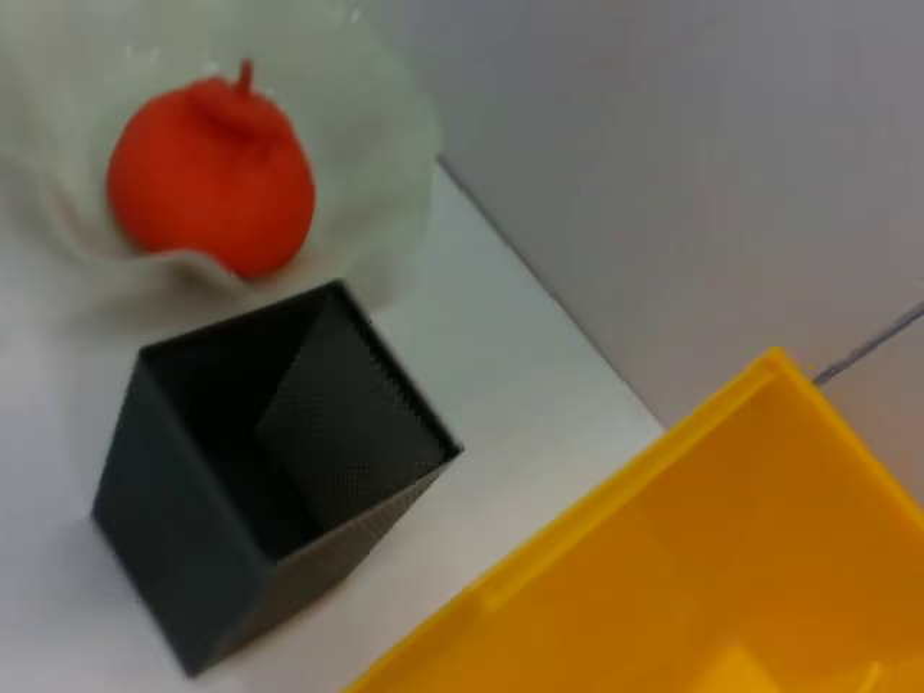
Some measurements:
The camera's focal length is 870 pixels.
In reality, the orange is 3.3 in wide.
The range from the camera to the plate is 18.2 in.
The orange at (210, 172) lies at a distance from the plate at (399, 160) of about 4.7 in.
The orange lies at roughly 14.6 in from the camera.
